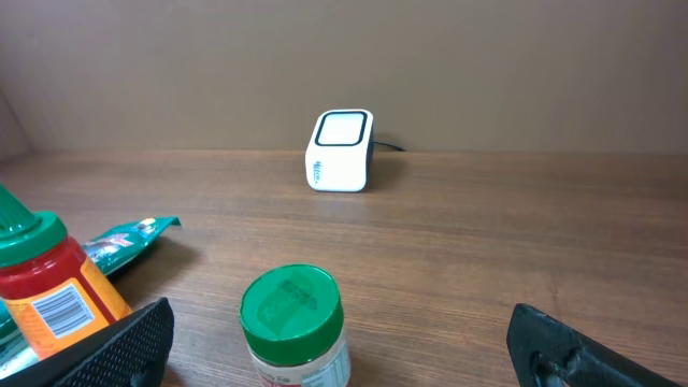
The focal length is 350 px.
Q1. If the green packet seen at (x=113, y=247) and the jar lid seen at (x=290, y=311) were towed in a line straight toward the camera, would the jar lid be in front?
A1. yes

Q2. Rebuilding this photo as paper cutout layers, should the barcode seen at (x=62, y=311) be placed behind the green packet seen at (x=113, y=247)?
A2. no

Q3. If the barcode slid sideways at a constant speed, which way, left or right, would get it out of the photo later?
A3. right

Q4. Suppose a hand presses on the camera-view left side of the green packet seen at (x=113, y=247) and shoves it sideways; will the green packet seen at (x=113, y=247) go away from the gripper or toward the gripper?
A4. toward the gripper

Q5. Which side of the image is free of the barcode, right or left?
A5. right

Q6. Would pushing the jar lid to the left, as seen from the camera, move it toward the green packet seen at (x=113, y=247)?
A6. yes

